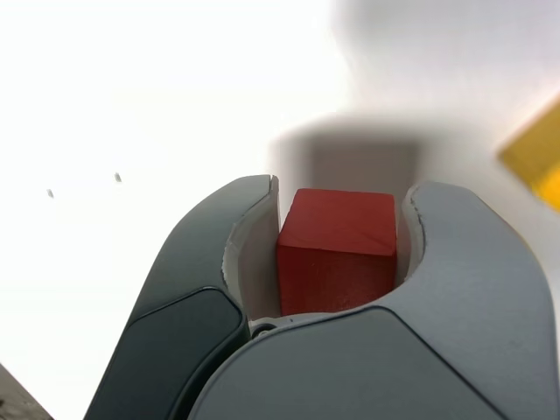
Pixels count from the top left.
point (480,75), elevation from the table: 0 inches.
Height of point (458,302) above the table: 5 inches.
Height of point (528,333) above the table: 5 inches.
